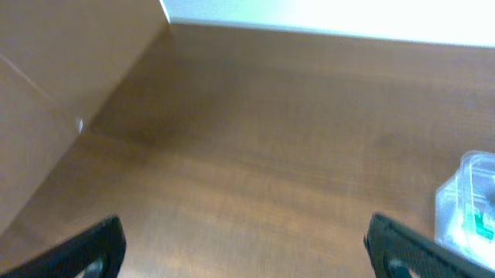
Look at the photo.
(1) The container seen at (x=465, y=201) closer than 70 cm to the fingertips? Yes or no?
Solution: yes
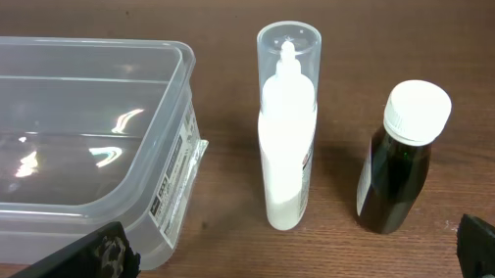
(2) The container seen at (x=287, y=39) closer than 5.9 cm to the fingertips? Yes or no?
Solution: no
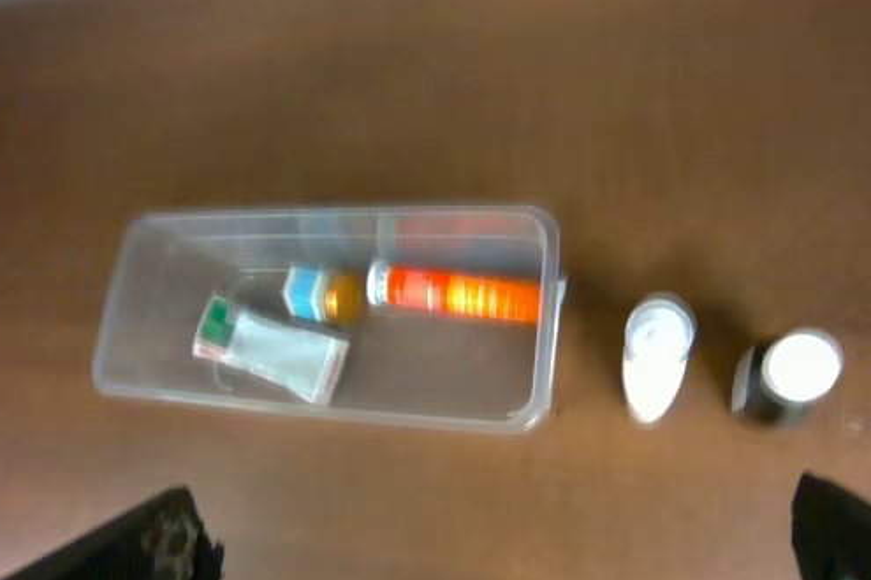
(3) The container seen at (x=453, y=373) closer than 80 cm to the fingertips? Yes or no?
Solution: yes
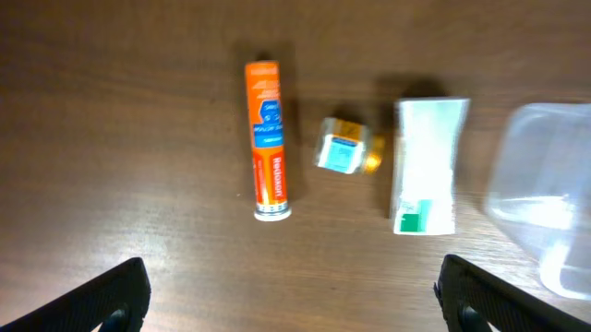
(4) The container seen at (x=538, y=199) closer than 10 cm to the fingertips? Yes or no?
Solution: no
